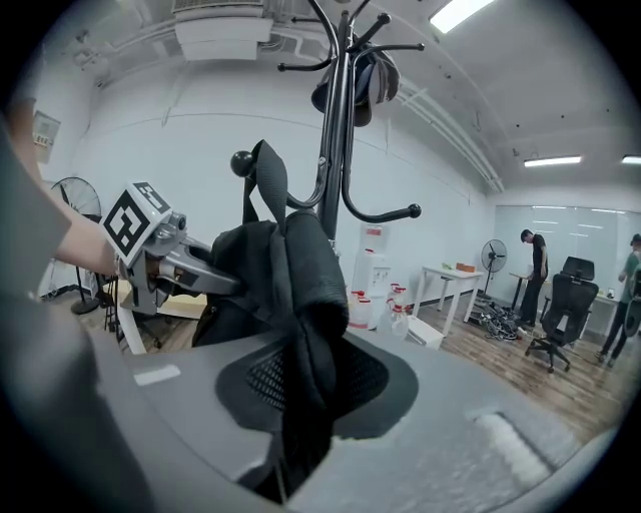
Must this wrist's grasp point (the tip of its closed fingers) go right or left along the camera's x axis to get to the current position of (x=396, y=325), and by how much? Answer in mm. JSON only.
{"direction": "right", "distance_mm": 569}

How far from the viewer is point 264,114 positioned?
44.87 inches

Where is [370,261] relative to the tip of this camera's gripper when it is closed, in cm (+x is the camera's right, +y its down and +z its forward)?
(48.1, 4.3, 132.0)

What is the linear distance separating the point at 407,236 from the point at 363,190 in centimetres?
88.6

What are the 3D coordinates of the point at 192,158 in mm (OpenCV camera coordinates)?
(-1182, -851, 1011)

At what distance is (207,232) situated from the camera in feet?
3.859

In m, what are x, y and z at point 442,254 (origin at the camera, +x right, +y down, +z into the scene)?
(2.073, 0.066, 2.192)

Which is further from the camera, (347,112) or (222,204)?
(222,204)

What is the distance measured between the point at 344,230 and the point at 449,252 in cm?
219.7

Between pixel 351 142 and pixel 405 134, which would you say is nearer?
pixel 351 142

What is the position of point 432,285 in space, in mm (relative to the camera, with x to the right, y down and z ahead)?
(1904, 583, 2228)

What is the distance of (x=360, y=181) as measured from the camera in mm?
1552

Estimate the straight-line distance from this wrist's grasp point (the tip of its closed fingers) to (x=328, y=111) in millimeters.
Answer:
284

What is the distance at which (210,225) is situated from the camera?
46.29 inches

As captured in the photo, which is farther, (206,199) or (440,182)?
(440,182)

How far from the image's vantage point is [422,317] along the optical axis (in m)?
1.863

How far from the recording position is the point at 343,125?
19.2 cm

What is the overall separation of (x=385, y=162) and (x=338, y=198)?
1.882 meters

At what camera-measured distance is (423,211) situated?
1908mm

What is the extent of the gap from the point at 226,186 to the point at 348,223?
1238mm

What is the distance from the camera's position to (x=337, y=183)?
205mm

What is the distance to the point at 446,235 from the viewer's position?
2167 millimetres

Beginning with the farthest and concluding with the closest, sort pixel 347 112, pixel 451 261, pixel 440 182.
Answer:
pixel 451 261 → pixel 440 182 → pixel 347 112

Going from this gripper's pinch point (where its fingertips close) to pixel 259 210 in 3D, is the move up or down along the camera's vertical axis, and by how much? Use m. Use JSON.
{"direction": "up", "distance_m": 0.420}

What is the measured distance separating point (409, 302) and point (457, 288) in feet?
2.882

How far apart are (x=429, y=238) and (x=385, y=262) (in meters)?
1.206

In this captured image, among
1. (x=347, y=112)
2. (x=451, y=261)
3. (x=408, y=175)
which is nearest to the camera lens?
(x=347, y=112)
